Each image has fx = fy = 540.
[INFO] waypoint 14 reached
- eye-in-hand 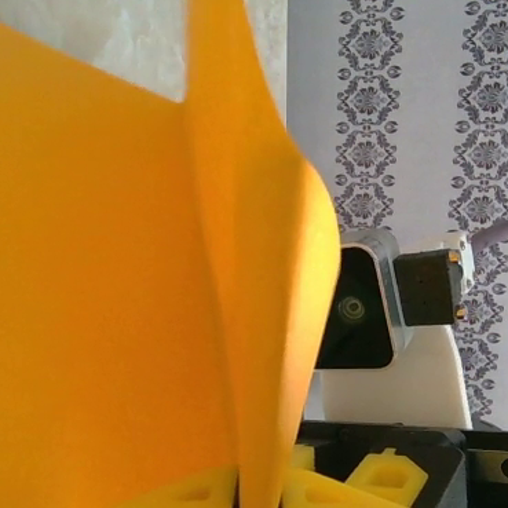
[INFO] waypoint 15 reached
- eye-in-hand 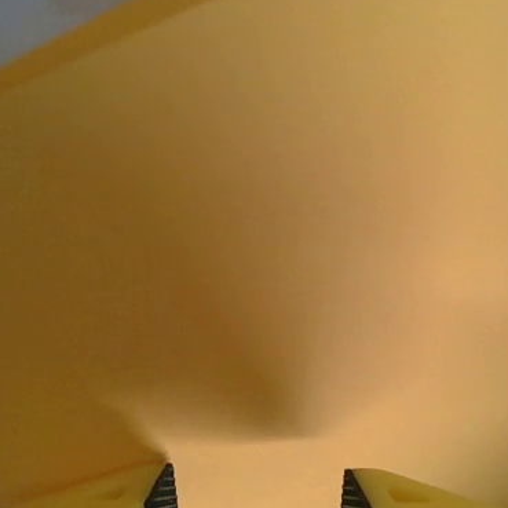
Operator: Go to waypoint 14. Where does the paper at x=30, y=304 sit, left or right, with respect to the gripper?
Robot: left
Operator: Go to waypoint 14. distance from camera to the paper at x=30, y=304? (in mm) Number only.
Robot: 183
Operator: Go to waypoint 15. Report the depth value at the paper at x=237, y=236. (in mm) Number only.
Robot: 94
